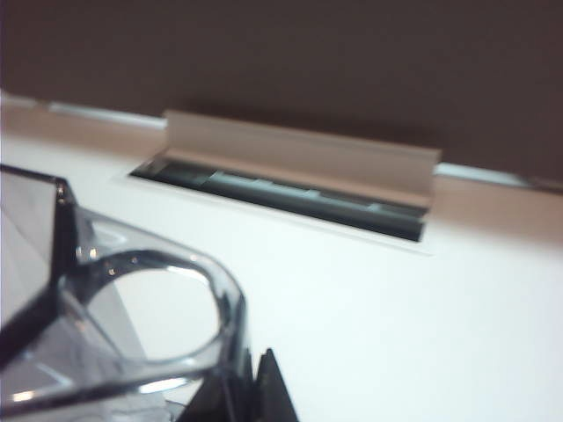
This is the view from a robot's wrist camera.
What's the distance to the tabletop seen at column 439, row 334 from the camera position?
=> 30 centimetres
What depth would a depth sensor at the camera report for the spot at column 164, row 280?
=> 37 centimetres
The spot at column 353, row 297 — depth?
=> 34 centimetres
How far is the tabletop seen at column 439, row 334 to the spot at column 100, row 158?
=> 50 centimetres
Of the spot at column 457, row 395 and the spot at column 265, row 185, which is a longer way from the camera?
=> the spot at column 265, row 185
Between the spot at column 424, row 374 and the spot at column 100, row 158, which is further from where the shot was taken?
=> the spot at column 100, row 158
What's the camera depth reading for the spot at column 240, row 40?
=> 48 centimetres
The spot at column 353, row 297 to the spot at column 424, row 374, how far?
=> 8 centimetres
